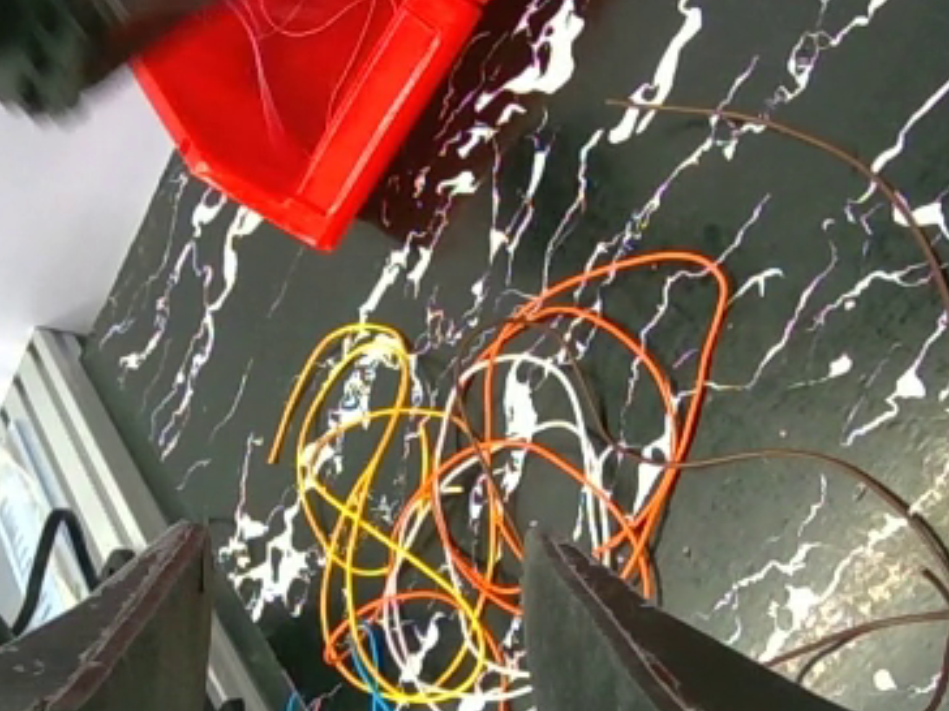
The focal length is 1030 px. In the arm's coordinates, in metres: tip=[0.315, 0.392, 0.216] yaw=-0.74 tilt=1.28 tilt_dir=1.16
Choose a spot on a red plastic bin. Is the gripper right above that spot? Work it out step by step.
Red plastic bin: pixel (358, 24)
Going straight down, the gripper lands at: (900, 606)
Offset right in the image ≈ -0.203 m
Offset up in the image ≈ 0.286 m
Image right, in the arm's axes = (cos(yaw), sin(yaw)) = (cos(-0.74), sin(-0.74)) = (0.738, -0.674)
Image up, in the arm's axes = (-sin(yaw), cos(yaw)) = (0.674, 0.738)
Move = offset right * image right + offset up * image up = -0.203 * (0.738, -0.674) + 0.286 * (0.674, 0.738) = (0.043, 0.348) m
New position = tip + move = (0.315, 0.392) + (0.043, 0.348) = (0.358, 0.740) m
Length of the move = sqrt(0.043^2 + 0.348^2) = 0.351 m
Lined up (within 0.02 m)? 0.351 >= 0.02, so no
